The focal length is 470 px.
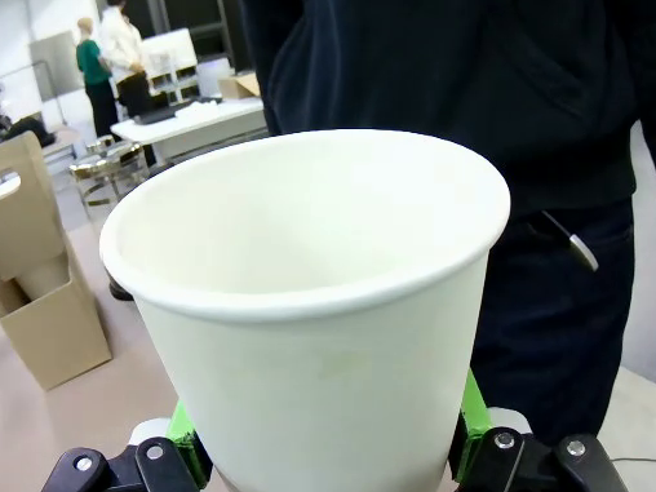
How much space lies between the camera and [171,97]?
472.9 cm

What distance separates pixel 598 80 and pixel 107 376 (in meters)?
0.462

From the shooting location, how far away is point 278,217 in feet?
0.414

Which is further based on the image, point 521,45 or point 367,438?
point 521,45

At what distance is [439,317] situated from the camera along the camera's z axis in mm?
69

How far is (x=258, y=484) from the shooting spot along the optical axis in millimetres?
88

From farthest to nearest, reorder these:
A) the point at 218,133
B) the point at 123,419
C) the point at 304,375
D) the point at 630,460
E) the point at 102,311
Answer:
the point at 218,133 → the point at 630,460 → the point at 102,311 → the point at 123,419 → the point at 304,375

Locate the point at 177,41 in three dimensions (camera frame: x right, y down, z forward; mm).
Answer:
(-1573, -2170, 4505)

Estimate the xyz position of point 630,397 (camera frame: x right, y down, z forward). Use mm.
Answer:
(952, 464, 1209)

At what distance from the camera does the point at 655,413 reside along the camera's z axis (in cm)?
112.4

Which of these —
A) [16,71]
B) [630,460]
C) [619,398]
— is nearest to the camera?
[630,460]

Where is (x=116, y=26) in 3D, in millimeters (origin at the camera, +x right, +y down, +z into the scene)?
(-1828, -1938, 3537)

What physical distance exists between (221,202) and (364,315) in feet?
0.219

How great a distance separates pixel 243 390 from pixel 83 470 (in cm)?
4.7

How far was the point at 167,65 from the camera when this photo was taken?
178.06 inches

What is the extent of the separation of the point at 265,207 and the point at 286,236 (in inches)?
0.41

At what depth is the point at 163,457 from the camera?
0.290 ft

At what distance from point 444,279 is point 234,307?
29mm

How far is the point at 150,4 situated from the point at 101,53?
7.914ft

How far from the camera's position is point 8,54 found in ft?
14.999

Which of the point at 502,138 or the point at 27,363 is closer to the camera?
the point at 502,138

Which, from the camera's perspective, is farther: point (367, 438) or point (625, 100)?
point (625, 100)

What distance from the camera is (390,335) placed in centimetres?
6.5
